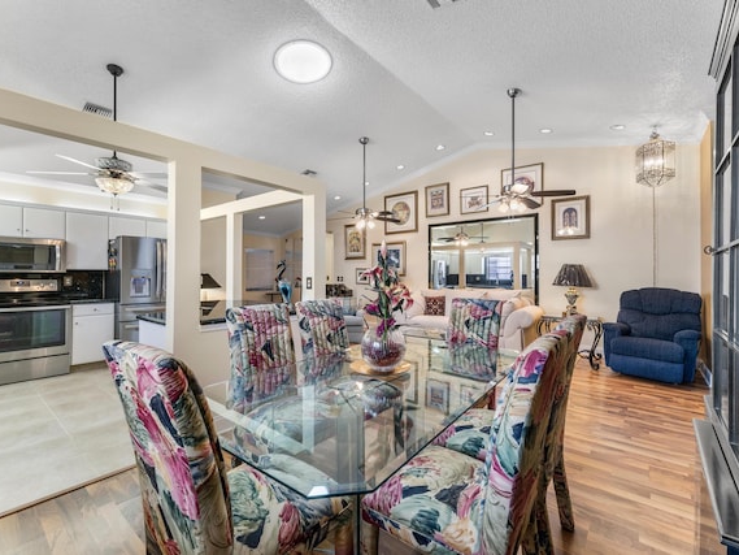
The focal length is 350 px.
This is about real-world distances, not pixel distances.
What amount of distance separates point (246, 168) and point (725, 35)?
291 centimetres

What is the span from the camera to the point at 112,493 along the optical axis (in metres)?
1.94

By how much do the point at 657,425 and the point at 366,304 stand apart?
257cm

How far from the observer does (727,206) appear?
3.60 feet

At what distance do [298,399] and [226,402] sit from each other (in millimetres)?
347

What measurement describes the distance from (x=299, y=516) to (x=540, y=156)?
232 inches

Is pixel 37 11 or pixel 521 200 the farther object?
pixel 521 200

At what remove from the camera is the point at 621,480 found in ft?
6.42

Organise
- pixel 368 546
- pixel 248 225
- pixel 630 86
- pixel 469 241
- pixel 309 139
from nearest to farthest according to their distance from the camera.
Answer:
pixel 368 546
pixel 630 86
pixel 309 139
pixel 469 241
pixel 248 225

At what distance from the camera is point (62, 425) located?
2813 mm

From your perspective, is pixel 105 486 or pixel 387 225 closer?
pixel 105 486

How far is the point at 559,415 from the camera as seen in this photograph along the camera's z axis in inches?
50.2

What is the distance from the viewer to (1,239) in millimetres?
4117

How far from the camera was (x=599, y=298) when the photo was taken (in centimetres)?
497

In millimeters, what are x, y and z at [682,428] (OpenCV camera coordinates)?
(2418, 1163, 2615)

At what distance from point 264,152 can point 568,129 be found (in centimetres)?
412

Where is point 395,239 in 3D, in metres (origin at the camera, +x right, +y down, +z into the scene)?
(0.55, -0.78, 7.19)

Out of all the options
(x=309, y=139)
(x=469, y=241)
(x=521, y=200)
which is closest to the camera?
(x=521, y=200)

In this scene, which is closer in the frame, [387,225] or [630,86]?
[630,86]

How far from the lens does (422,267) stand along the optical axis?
685cm

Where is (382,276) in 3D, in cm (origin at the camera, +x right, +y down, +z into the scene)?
(8, -1, 192)

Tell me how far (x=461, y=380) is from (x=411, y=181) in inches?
223

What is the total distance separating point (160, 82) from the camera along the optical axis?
10.3 feet
